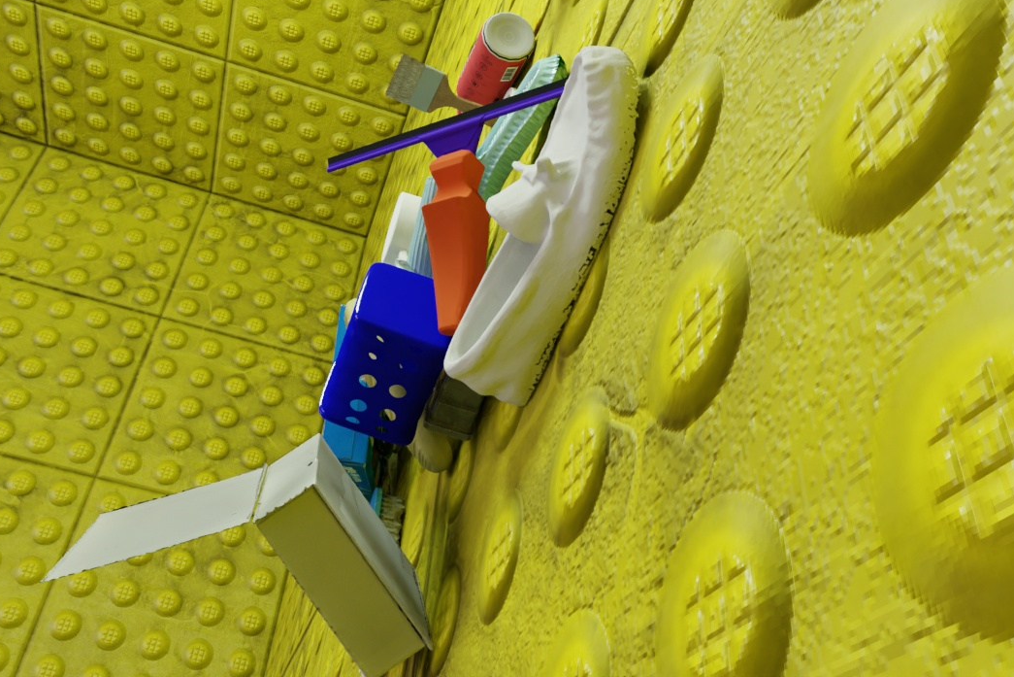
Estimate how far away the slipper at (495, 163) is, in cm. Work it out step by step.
Opposite edges: (563, 64), (403, 264)
Real size parallel to the image plane ≈ 22.9 cm
Apparent size = √((563 − 403)² + (264 − 64)²) = 256 px
Focal length ≈ 890 px
Distance = focal length × real size / apparent size = 890 × 22.9 / 256 = 79.6 cm
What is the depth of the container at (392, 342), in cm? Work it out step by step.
Opposite edges: (421, 274), (364, 434)
Real size parallel to the image plane ≈ 13.8 cm
Apparent size = √((421 − 364)² + (434 − 274)²) = 170 px
Distance = focal length × real size / apparent size = 890 × 13.8 / 170 = 72.2 cm
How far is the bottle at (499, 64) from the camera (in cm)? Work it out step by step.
Opposite edges: (519, 15), (477, 103)
Real size parallel to the image plane ≈ 11.5 cm
Apparent size = √((519 − 477)² + (103 − 15)²) = 98 px
Distance = focal length × real size / apparent size = 890 × 11.5 / 98 = 104.4 cm
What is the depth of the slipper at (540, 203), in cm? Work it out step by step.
Opposite edges: (624, 52), (470, 389)
Real size parallel to the image plane ≈ 24.8 cm
Apparent size = √((624 − 470)² + (389 − 52)²) = 371 px
Distance = focal length × real size / apparent size = 890 × 24.8 / 371 = 59.5 cm
